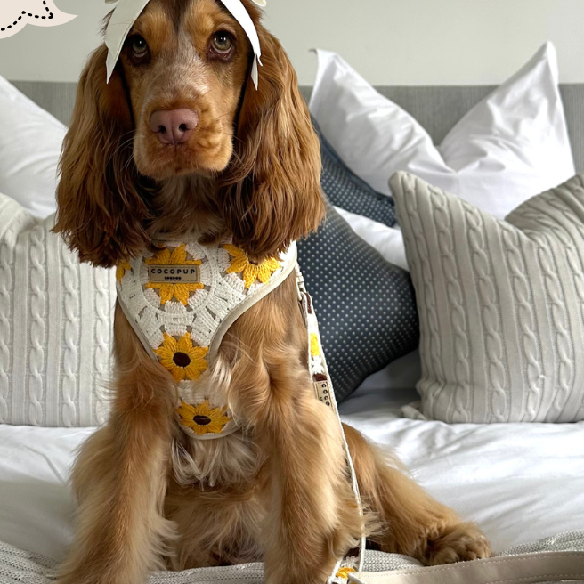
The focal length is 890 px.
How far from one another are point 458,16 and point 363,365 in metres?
1.32

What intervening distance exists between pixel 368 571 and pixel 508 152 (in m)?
1.64

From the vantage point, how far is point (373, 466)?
51.1 inches

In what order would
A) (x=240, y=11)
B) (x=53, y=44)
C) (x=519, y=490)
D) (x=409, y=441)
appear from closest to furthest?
(x=240, y=11) → (x=519, y=490) → (x=409, y=441) → (x=53, y=44)

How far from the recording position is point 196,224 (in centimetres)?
118

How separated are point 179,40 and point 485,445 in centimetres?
96

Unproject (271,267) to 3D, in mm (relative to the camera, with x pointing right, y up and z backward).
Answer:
(-27, 32, -1174)

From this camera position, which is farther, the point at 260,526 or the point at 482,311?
the point at 482,311

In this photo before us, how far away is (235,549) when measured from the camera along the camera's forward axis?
1.24m

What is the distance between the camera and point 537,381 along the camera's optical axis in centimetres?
182

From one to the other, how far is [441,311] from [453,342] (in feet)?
0.24

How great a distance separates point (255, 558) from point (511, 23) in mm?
2094

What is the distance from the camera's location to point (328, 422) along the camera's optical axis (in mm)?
1163

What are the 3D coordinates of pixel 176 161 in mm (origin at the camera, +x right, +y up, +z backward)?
(-132, 149, -1025)

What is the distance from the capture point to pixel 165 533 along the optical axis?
1.17m

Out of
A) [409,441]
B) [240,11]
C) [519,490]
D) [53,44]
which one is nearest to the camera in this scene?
[240,11]

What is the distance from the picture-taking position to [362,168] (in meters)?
2.48

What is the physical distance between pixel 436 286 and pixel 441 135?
3.00 feet

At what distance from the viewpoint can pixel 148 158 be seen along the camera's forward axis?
103 cm

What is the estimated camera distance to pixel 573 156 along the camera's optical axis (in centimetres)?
271

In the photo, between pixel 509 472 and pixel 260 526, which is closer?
pixel 260 526

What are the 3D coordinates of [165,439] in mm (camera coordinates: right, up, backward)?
(-166, -193, -1165)

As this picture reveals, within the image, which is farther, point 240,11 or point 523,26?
point 523,26
